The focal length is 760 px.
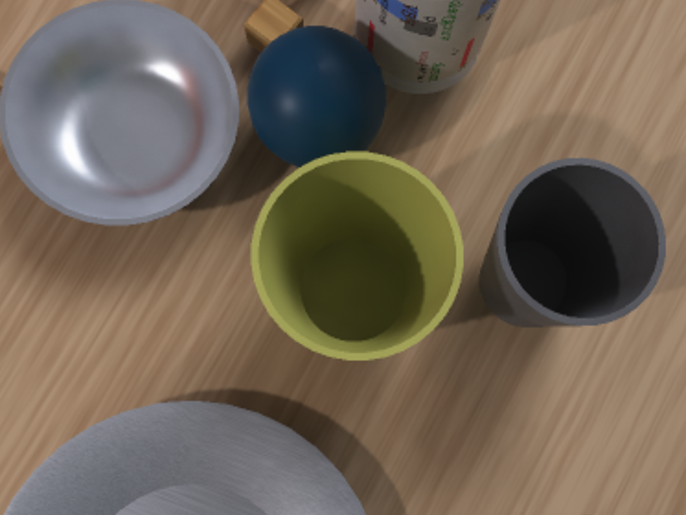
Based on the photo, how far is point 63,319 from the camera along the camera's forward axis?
1.269 feet

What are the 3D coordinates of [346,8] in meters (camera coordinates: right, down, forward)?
(0.003, -0.134, 0.423)

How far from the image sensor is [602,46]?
1.378 ft

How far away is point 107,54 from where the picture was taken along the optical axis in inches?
15.88

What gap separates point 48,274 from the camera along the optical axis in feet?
1.284

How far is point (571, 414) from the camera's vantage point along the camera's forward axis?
37.8 centimetres

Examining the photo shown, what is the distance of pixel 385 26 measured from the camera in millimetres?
360

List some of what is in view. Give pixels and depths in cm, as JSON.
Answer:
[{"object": "bowl", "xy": [118, 113], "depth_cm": 40.5}, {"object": "ball", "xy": [315, 94], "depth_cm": 34.3}, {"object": "cup", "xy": [357, 256], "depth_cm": 39.1}, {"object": "block", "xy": [271, 22], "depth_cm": 39.7}]

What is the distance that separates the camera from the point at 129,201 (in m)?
0.390

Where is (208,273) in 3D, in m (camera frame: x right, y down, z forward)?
(-0.068, 0.009, 0.392)

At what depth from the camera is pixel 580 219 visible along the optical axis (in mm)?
351
